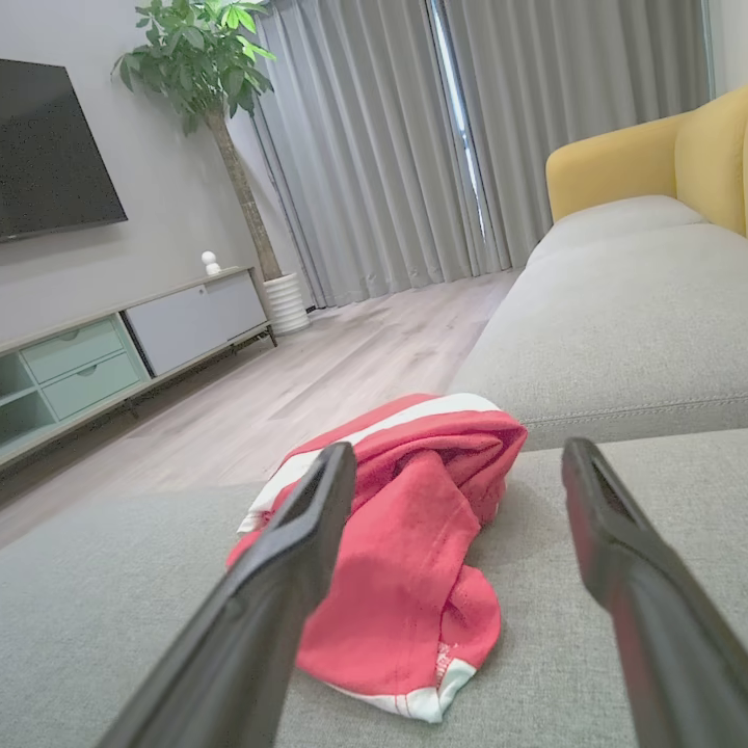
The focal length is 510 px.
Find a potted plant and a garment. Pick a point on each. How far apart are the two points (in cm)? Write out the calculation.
Potted plant: at (194, 60), depth ≈ 274.7 cm
Garment: at (402, 630), depth ≈ 23.9 cm
Offset across the image ≈ 247.6 cm
Depth offset = 274.7 − 23.9 = 250.8 cm
Straight-line distance = √(offset across the image² + depth offset²) = √(247.6² + 250.8²) = 352.4 cm
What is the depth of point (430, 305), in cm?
305.2
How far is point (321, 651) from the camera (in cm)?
23.5
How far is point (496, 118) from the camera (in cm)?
322.0
